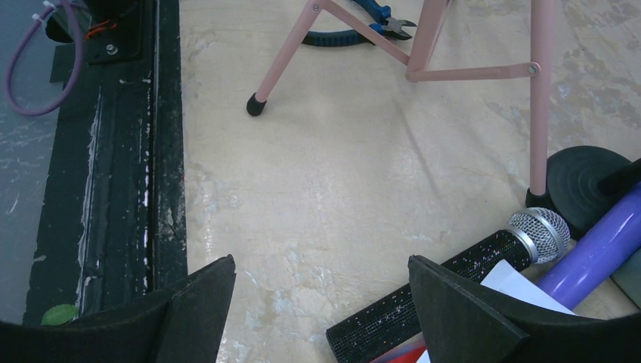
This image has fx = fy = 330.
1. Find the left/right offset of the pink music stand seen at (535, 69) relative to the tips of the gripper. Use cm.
right 16.4
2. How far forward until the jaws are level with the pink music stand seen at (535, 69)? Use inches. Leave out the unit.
6.1
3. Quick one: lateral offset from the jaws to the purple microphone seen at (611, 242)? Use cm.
right 24.5
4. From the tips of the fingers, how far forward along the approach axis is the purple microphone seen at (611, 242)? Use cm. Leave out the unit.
8.4
